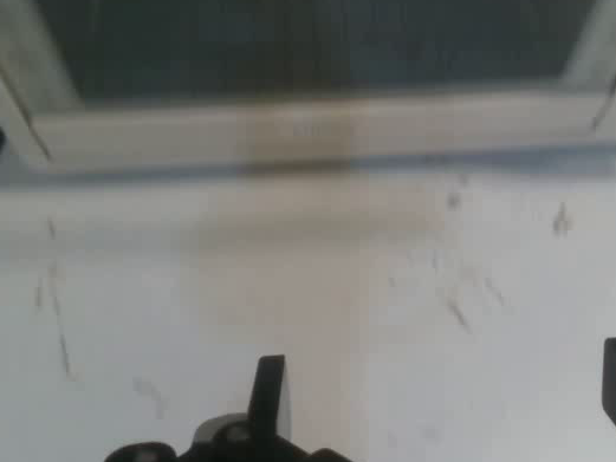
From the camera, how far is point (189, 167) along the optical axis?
1.816ft

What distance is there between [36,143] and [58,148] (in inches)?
0.57

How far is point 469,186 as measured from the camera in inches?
21.48

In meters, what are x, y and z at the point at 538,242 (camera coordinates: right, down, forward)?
(0.168, 0.009, 0.522)

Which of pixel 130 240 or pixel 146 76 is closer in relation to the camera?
pixel 146 76

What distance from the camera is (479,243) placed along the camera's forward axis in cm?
52.2

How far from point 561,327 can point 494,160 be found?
141 millimetres

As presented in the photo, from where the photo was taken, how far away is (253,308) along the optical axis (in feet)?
1.633

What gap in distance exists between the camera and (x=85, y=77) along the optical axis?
44.3cm

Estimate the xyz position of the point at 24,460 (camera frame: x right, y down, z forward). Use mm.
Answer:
(-178, 144, 451)

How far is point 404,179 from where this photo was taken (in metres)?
0.549

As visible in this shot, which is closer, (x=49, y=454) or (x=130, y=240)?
(x=49, y=454)

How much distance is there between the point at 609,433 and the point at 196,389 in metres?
0.268

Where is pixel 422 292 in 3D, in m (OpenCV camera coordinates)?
(0.081, 0.044, 0.503)

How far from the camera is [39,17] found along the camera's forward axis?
1.295 feet

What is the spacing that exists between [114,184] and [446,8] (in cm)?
27.7

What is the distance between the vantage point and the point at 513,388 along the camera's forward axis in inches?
18.54

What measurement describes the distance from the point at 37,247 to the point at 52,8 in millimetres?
194

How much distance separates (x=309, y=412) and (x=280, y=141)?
0.616 ft

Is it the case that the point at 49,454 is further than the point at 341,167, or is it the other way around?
the point at 341,167

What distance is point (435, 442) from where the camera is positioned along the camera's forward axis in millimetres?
454
